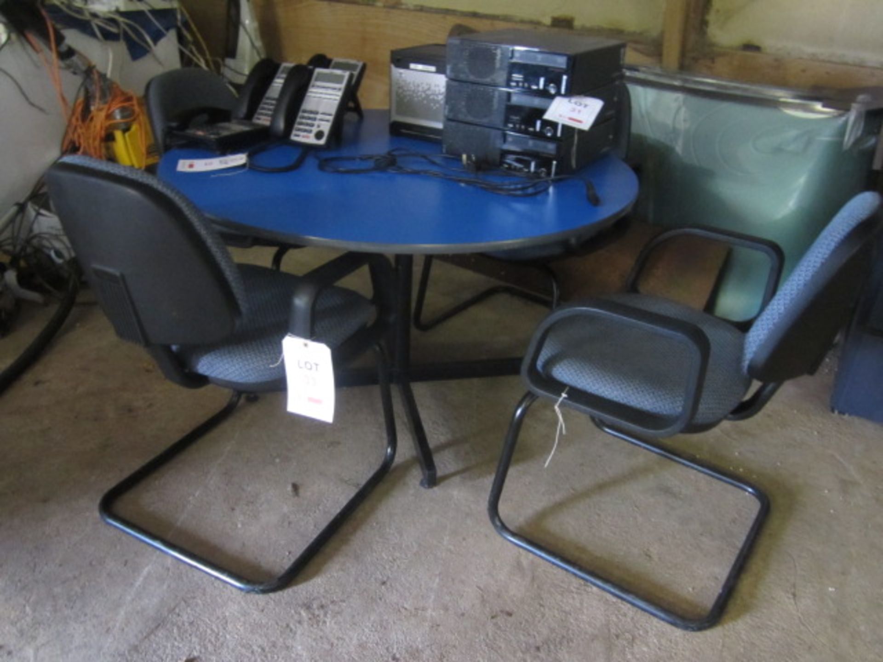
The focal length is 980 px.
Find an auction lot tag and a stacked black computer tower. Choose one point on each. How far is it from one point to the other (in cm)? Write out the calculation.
Auction lot tag: at (309, 378), depth ≈ 152.4 cm
Stacked black computer tower: at (525, 93), depth ≈ 175.8 cm
Offset in the image plane ≈ 61.4 cm
Depth offset = 175.8 - 152.4 = 23.4 cm
Distance = √(offset in the image plane² + depth offset²) = √(61.4² + 23.4²) = 65.7 cm
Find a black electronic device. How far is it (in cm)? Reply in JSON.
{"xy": [535, 61], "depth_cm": 173.2}
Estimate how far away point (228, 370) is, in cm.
157.4
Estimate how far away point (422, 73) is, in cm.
196.9
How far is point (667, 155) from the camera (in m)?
2.38
